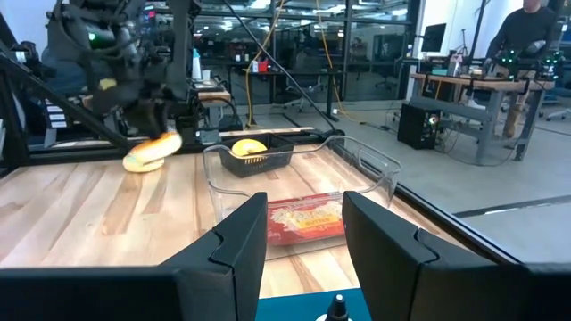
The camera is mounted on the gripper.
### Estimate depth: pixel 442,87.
Somewhere near 349.6 cm.

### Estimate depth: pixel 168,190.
Somewhere near 54.4 cm.

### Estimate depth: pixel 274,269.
Somewhere near 34.8 cm.

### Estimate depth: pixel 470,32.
Somewhere near 378.8 cm.

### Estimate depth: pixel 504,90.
Somewhere near 275.0 cm.

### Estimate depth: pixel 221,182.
Somewhere near 58.1 cm.

